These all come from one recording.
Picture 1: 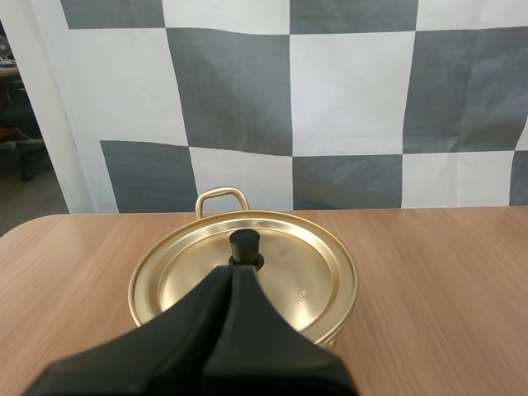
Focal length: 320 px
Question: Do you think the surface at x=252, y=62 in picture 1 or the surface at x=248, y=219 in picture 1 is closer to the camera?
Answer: The surface at x=248, y=219 in picture 1

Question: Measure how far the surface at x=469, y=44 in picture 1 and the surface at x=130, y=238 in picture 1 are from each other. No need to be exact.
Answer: 502 mm

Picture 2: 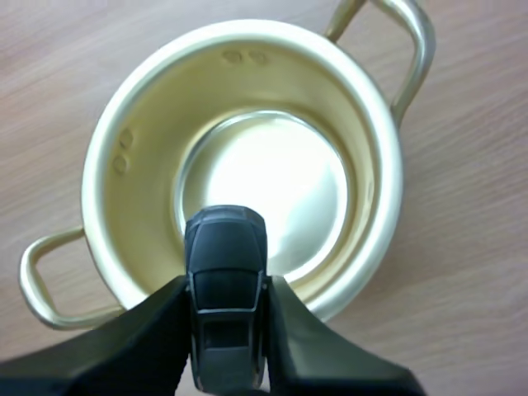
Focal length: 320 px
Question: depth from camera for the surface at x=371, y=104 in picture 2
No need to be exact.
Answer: 144 mm

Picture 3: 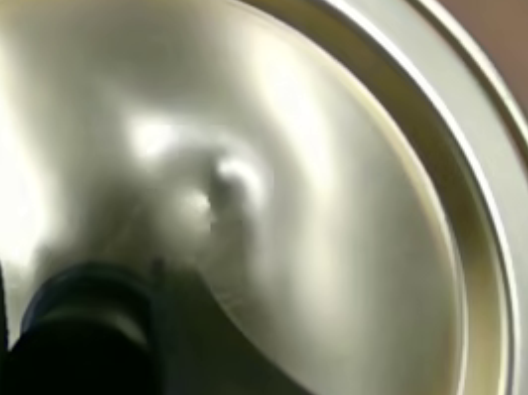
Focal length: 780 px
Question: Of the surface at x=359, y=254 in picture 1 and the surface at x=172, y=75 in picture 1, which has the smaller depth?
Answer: The surface at x=359, y=254 in picture 1

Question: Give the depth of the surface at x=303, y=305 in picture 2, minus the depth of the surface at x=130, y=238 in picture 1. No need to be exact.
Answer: -331 mm

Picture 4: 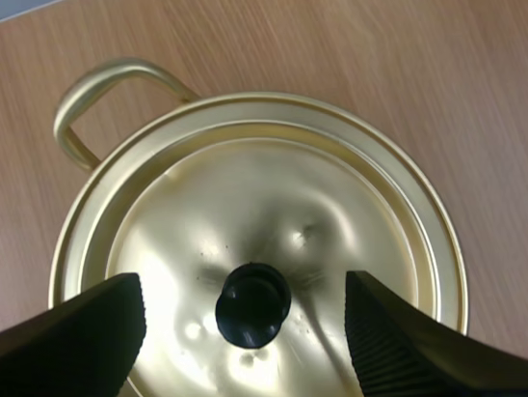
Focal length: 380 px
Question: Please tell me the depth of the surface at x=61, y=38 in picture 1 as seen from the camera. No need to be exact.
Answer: 439 mm

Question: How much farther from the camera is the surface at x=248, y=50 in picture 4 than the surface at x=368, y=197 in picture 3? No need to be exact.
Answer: 69 mm

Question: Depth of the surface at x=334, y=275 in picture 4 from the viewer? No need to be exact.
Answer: 167 mm

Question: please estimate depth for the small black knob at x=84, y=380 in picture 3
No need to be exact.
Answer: 115 mm

